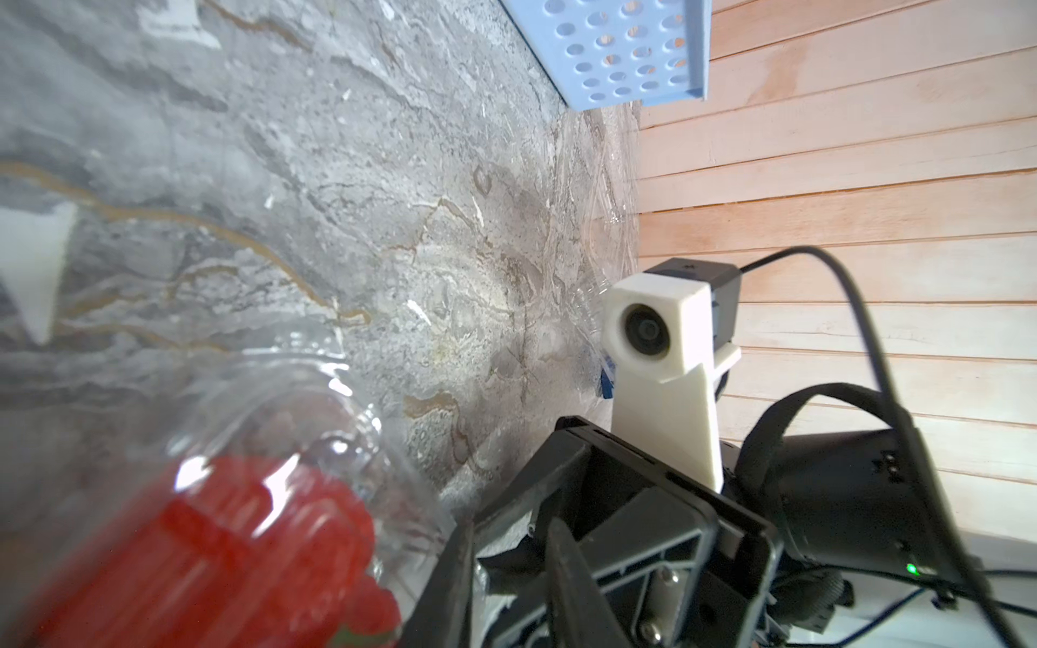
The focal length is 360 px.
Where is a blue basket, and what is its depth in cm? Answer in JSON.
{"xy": [617, 50], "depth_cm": 17.9}
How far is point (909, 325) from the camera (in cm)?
46.4
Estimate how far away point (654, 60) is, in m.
0.184
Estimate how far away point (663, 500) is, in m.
0.134
